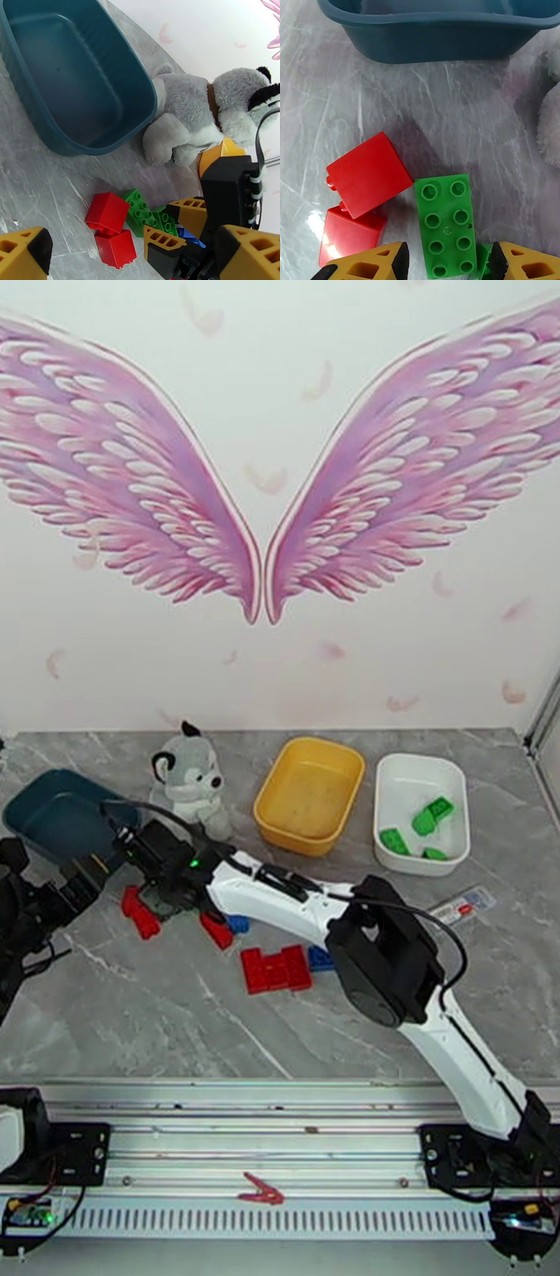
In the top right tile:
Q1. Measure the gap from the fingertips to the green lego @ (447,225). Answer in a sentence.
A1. From the end effector fingertips to the green lego @ (447,225) it is 2.4 cm.

